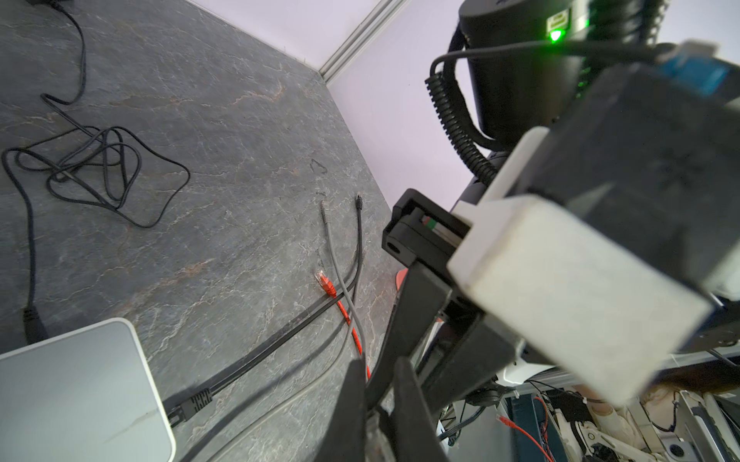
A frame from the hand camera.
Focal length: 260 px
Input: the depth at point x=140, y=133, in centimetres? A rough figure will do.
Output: Roughly 28 cm.
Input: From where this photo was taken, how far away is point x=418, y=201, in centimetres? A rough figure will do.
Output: Roughly 13 cm.
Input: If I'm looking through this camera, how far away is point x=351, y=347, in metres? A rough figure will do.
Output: Roughly 0.39 m.
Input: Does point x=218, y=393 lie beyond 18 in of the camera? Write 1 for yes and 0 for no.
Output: 0
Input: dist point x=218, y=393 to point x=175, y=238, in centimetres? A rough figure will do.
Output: Roughly 14 cm.
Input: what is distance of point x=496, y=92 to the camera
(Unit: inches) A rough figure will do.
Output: Roughly 5 in.
